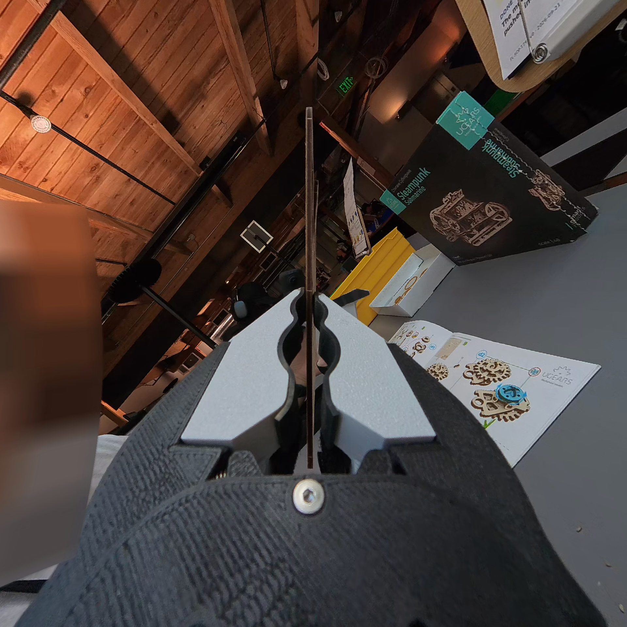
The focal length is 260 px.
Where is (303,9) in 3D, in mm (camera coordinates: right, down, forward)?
(-127, -3876, 3352)

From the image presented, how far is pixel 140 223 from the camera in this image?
387.8 cm

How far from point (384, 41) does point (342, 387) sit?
707.3 centimetres

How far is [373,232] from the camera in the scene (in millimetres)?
4785

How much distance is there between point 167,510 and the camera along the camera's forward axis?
0.159 ft

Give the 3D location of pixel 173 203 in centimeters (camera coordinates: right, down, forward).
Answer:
(-215.2, -168.6, 403.6)

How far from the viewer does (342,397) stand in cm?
7.5

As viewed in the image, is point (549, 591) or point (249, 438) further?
point (249, 438)

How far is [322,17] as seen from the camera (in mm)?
3783

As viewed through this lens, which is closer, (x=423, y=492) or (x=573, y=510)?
(x=423, y=492)

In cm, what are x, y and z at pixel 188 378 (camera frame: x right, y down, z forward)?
(-3.8, 2.0, 8.1)

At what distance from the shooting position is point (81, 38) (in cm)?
174.7

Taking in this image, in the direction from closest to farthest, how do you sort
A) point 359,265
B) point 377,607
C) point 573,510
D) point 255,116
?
point 377,607 < point 573,510 < point 359,265 < point 255,116

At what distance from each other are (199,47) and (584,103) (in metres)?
3.420

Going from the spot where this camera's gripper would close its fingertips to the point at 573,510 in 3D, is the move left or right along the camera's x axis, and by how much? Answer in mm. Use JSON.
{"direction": "right", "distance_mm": 122}

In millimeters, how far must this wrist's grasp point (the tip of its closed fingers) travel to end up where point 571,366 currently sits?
173

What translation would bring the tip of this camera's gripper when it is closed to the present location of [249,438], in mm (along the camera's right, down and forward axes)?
(-14, 44, -88)

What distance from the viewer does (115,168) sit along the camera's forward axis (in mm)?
2851

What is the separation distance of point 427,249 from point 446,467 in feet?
1.926

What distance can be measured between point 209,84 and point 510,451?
4.364 metres

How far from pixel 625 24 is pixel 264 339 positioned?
187.6 cm

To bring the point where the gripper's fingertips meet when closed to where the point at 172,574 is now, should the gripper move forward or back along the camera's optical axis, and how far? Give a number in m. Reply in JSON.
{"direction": "back", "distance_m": 0.112}

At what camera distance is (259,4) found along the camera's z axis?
2961mm

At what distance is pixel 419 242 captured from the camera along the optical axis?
86.9 centimetres

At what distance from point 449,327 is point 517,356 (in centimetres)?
11.7

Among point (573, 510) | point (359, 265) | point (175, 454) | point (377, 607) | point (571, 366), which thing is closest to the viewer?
point (377, 607)

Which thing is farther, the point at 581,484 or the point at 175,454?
the point at 581,484
